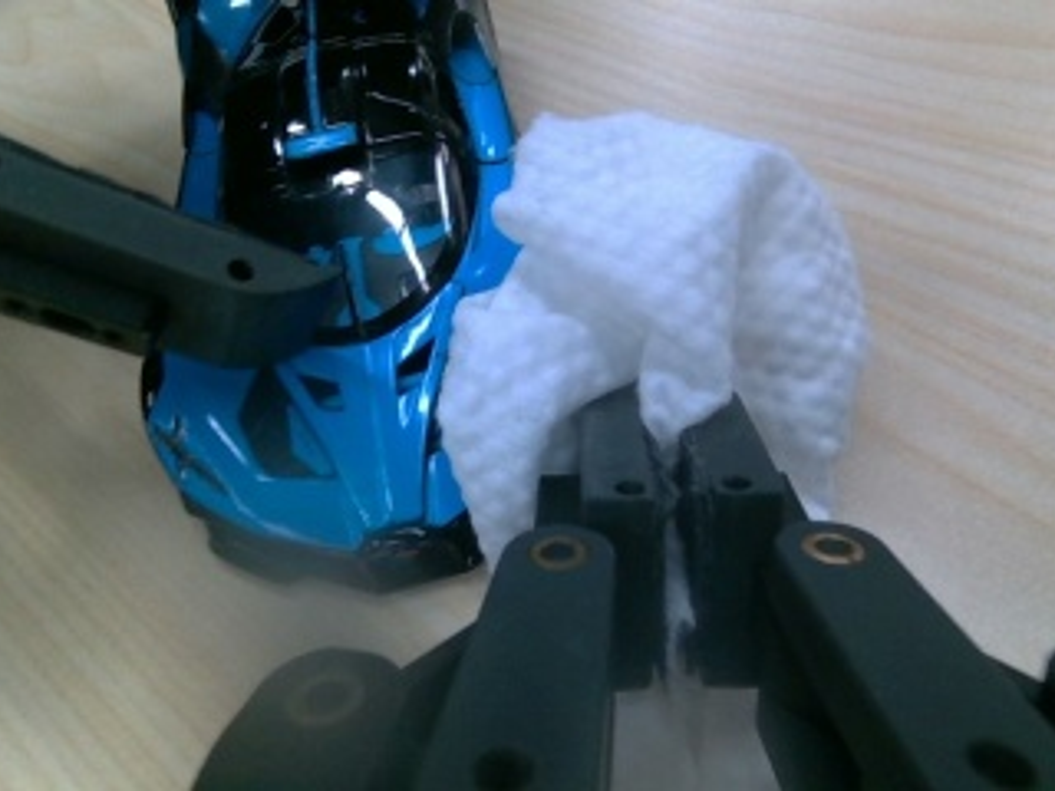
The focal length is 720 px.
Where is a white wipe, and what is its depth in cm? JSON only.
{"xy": [684, 288], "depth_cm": 7.5}
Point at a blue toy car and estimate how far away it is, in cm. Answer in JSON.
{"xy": [347, 117], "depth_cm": 12.0}
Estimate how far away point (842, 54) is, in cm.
16.0
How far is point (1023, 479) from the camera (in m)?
0.107
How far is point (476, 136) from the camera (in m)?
0.124
